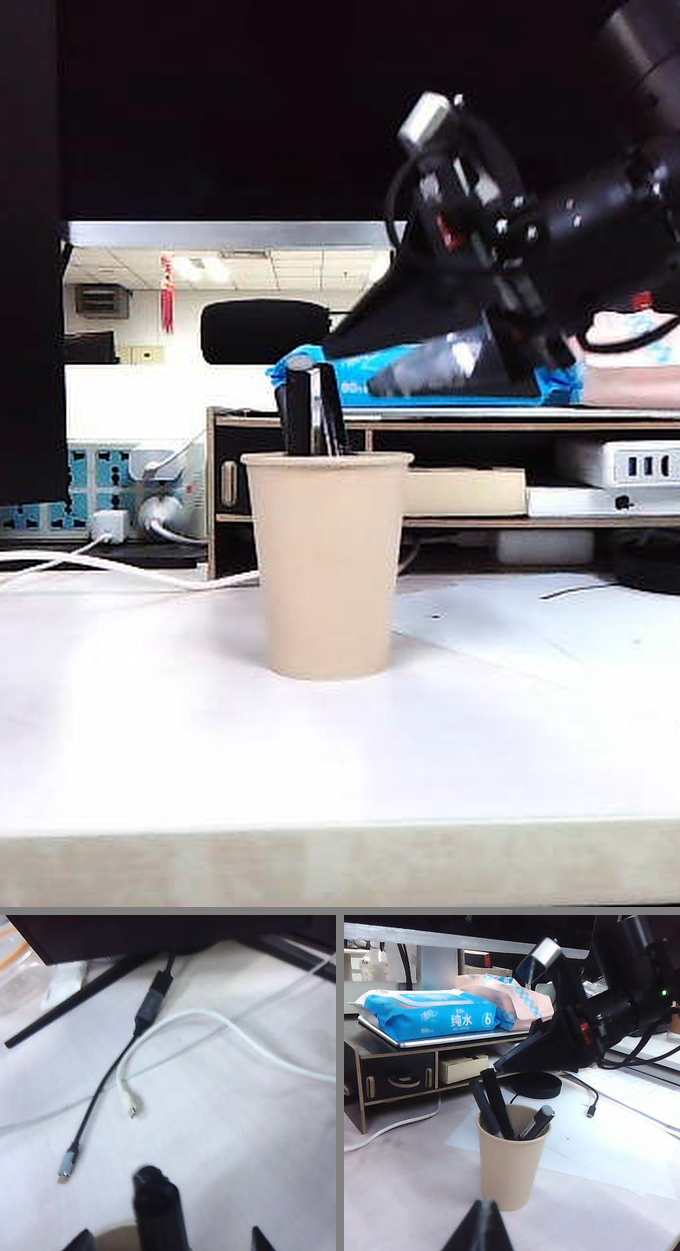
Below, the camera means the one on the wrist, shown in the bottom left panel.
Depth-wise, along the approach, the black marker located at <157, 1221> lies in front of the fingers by 1.0 centimeters.
